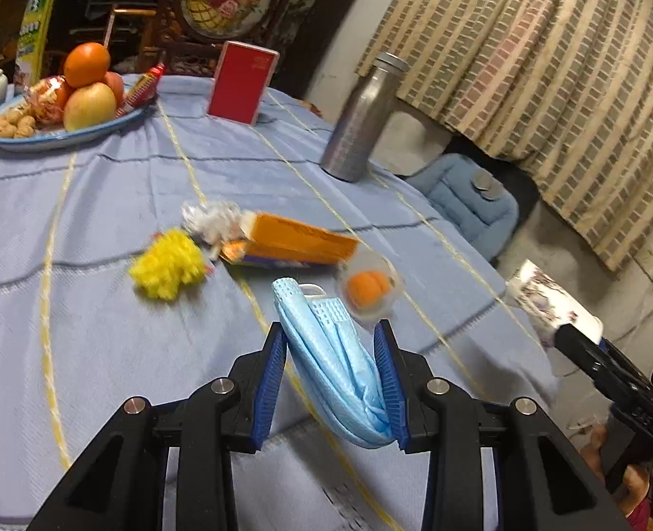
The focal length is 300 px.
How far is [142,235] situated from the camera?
0.218m

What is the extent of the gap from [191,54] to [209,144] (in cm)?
26.2

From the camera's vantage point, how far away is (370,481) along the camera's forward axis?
0.147 m

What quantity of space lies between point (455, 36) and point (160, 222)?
132.6 cm

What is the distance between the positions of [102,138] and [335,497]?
1.482 feet

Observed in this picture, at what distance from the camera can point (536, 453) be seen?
0.147ft

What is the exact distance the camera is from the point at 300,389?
7.20 inches

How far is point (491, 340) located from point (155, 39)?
0.719 meters

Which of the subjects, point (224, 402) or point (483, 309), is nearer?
point (224, 402)

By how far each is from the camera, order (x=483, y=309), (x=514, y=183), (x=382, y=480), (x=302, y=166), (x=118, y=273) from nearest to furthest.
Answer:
1. (x=382, y=480)
2. (x=118, y=273)
3. (x=483, y=309)
4. (x=302, y=166)
5. (x=514, y=183)

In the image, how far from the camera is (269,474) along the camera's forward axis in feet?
0.437

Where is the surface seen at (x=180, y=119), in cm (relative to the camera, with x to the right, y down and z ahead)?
(-24.6, -24.2, 41.1)

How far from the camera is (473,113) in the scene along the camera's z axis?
0.883 meters

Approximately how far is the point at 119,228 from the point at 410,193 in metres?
0.443

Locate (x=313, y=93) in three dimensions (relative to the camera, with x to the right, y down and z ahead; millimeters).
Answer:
(-88, -1105, 1688)

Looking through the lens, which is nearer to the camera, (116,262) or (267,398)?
(267,398)

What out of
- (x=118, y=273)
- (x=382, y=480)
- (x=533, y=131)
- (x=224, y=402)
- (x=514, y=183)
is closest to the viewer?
(x=224, y=402)

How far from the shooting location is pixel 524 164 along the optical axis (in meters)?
0.893

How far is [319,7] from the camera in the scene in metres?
1.261

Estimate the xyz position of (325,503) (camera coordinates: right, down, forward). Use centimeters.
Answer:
(-0.1, 13.5, 12.9)

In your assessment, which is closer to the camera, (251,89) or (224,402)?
(224,402)

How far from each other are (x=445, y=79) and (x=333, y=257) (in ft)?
3.660

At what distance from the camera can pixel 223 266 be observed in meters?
0.233
